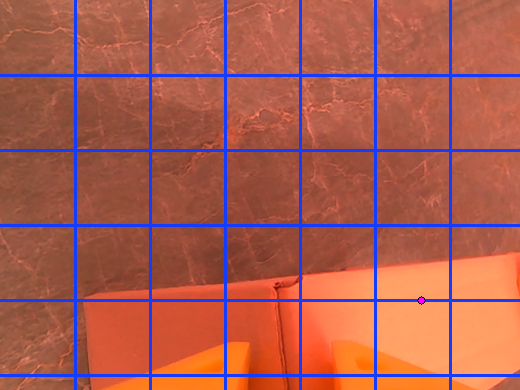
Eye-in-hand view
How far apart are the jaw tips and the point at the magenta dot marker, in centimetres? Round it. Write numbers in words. five centimetres
